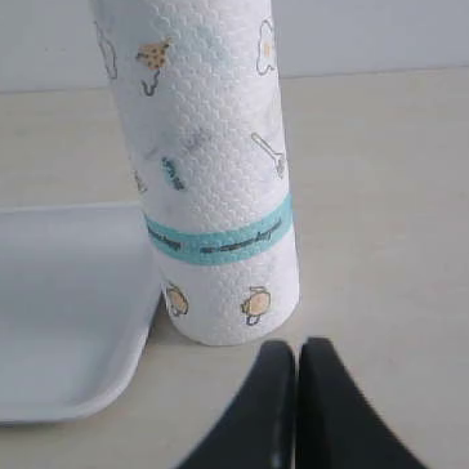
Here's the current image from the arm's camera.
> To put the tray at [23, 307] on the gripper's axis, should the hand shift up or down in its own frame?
down
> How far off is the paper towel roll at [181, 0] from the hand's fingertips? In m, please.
0.188
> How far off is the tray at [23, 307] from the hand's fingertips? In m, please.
0.337
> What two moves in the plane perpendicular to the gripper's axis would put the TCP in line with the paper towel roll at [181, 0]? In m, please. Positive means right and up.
(-0.046, 0.064)
